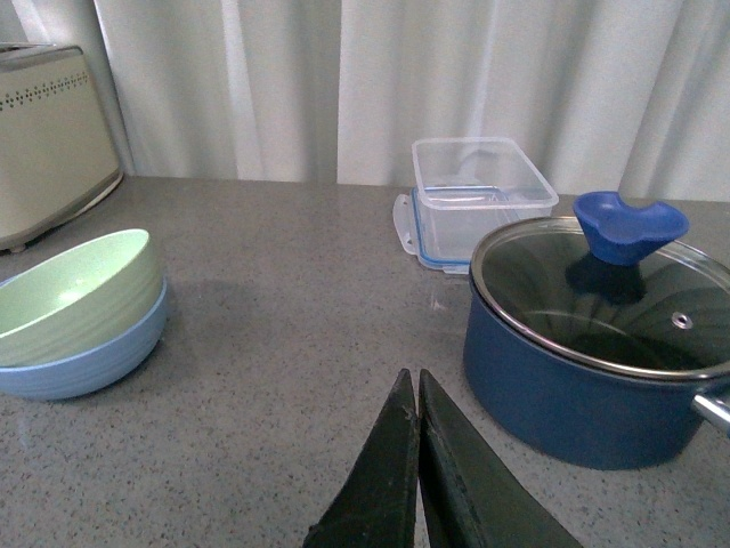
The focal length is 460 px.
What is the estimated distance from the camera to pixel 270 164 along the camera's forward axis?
64.5 cm

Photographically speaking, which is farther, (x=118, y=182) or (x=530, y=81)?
(x=118, y=182)

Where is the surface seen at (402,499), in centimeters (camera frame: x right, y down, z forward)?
(0.5, 3.1, 6.4)

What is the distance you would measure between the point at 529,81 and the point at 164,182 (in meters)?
0.522

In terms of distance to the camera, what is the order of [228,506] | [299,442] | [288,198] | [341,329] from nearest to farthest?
[228,506]
[299,442]
[341,329]
[288,198]

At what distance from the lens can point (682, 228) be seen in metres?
0.235

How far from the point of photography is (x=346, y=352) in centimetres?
35.1

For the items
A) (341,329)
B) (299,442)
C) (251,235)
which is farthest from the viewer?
(251,235)

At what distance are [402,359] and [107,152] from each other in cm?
51.5

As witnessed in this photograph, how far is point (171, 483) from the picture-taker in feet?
0.848

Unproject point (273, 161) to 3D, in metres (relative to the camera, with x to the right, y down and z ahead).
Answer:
(-0.131, -0.167, 0.642)

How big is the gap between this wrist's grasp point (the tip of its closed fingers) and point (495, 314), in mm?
165

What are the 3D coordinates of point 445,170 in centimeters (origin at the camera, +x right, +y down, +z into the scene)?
(10.9, -14.9, 62.2)

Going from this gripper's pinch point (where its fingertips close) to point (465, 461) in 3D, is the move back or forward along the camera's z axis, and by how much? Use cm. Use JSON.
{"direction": "back", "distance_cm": 2.9}

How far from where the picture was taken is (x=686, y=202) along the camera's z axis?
24.18 inches

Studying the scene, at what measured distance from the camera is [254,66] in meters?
0.557

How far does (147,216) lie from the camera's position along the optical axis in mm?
572

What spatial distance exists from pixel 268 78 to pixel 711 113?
55.3 centimetres

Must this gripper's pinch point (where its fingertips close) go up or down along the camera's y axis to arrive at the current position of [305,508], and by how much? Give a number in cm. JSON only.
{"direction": "down", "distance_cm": 10.2}

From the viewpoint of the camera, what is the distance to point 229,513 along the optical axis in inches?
9.59

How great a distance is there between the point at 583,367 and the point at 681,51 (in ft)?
1.690

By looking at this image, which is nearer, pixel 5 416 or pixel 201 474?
pixel 201 474

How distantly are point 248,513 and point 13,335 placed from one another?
0.521ft

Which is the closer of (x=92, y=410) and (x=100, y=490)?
(x=100, y=490)

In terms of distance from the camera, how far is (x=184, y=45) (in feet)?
1.887

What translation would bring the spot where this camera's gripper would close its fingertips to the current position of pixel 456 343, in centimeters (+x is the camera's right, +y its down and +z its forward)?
(6.4, 2.8, 25.9)

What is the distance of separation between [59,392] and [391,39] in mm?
490
